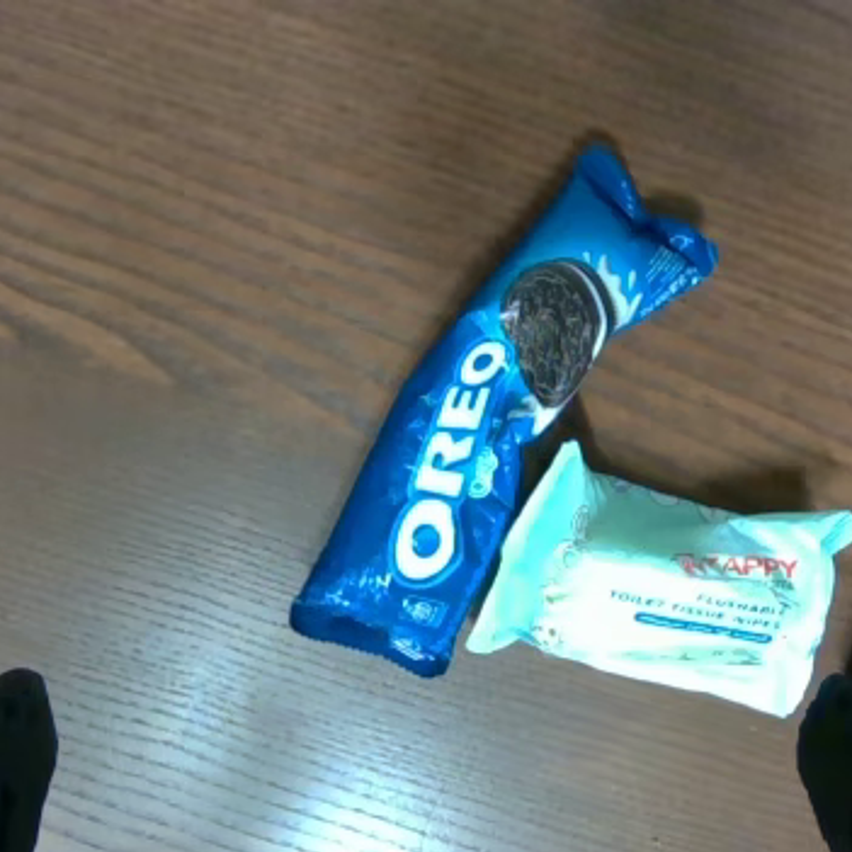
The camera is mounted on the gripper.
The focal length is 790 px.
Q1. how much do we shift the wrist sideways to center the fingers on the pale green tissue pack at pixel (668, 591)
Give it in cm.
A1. Probably 8 cm right.

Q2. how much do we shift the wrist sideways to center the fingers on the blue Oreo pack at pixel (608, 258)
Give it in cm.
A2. Probably 6 cm right.

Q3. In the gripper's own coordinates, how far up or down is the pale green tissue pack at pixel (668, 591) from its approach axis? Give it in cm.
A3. Move 9 cm down.

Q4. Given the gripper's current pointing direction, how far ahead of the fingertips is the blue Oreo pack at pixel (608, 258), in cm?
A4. About 19 cm, forward only.

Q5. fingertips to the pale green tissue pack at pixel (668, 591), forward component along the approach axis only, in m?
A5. Roughly 0.14 m ahead of the tips.

